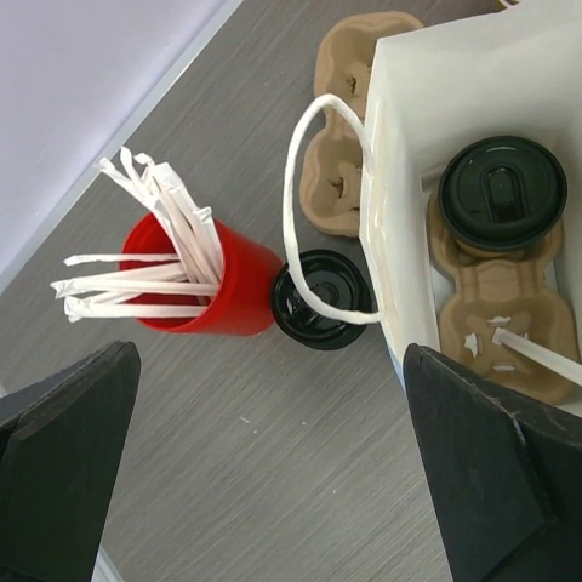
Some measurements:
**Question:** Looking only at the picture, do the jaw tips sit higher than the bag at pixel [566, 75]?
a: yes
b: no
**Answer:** b

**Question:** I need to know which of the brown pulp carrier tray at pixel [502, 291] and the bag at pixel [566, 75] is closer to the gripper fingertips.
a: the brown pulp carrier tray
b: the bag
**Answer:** b

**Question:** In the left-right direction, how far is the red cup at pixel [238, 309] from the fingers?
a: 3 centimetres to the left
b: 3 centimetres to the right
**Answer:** a

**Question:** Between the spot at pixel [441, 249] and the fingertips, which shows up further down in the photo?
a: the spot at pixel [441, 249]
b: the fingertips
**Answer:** b

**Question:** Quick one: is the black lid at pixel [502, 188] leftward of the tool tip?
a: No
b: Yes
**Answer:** a

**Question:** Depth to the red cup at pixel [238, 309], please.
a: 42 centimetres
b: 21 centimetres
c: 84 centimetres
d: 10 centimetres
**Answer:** a

